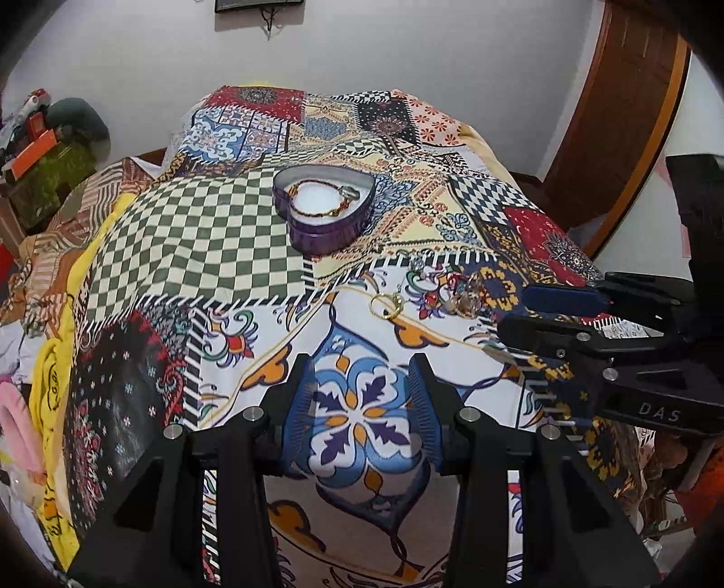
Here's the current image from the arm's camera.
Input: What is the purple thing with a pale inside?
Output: It's an open, heart-shaped container with jewellery in it.
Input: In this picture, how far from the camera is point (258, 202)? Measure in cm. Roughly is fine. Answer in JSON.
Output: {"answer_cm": 27}
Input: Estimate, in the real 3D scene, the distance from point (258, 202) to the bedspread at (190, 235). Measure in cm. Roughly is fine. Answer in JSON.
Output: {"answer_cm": 8}
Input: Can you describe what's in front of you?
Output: You're facing a bed covered with a colourful patchwork-print cloth, with some jewellery lying on it and more in an open container. Your gripper's dark jaws are in the foreground, and another gripper reaches in from the right. Behind the bed are a pale wall and a brown door, with assorted clutter off to the left.
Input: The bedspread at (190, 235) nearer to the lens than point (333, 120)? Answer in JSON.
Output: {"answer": true}
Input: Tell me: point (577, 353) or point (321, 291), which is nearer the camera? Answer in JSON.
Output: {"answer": "point (577, 353)"}
